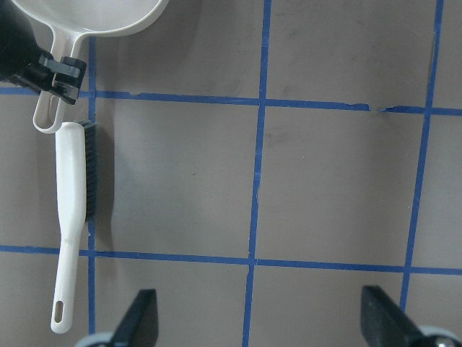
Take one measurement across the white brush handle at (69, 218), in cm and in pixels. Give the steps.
True span: about 27.2 cm
Edge pixels: (66, 330), (72, 123)
Span in pixels = sqrt((72 - 66)^2 + (330 - 123)^2) = 207 px
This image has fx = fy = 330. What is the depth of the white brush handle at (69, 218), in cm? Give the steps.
Distance = focal length * true span / span in pixels = 330 * 27.2 / 207 = 43.4 cm
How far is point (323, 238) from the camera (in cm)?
50.3
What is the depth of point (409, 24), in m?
0.460
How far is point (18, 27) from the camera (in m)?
0.301
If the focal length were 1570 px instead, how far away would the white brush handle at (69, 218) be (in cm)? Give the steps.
Distance = focal length * true span / span in pixels = 1570 * 27.2 / 207 = 206.3 cm
